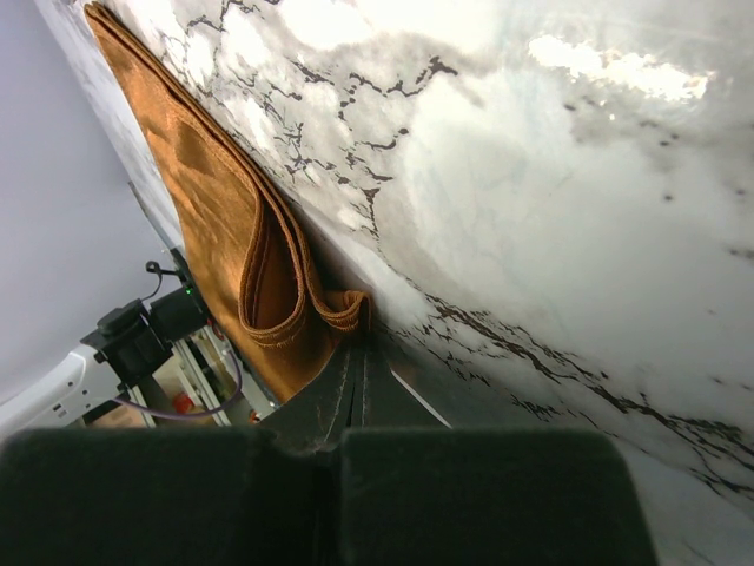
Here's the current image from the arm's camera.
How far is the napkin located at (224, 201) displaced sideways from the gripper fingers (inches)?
2.4 inches left.
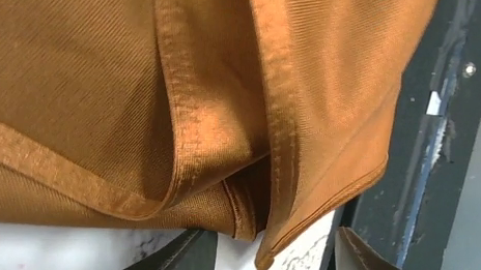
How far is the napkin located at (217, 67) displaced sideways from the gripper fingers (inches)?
0.6 inches left.
